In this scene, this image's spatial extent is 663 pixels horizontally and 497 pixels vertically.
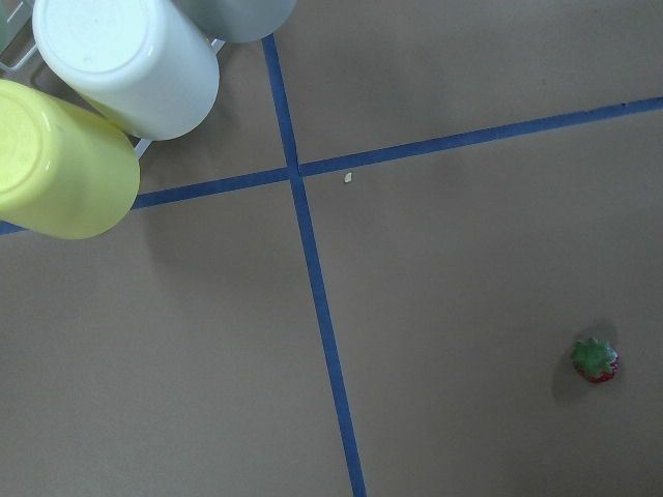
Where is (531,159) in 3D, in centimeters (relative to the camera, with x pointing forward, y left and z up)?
(37.4, -15.5, 7.1)

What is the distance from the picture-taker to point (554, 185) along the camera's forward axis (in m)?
0.374

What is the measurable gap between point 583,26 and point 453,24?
105 mm

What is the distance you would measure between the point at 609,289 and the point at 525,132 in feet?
0.457

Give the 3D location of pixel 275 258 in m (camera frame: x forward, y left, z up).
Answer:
(0.362, 0.043, -0.005)

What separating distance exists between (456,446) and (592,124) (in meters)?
0.271

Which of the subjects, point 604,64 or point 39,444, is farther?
point 604,64

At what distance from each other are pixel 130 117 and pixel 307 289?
0.175 meters

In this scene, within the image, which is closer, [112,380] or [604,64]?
[112,380]

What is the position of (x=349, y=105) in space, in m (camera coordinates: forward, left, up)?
(0.367, -0.013, 0.111)

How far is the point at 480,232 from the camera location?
37.1cm

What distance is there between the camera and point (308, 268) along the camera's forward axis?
0.363 m

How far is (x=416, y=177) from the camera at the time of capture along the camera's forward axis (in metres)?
0.369

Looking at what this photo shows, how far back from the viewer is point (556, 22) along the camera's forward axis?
37.6cm

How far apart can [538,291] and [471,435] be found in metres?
0.122

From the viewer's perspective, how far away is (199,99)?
0.869 ft

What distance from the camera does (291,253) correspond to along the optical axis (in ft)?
1.190

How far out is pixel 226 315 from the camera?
35.9cm

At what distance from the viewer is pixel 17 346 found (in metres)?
0.351

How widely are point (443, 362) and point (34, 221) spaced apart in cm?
28.4
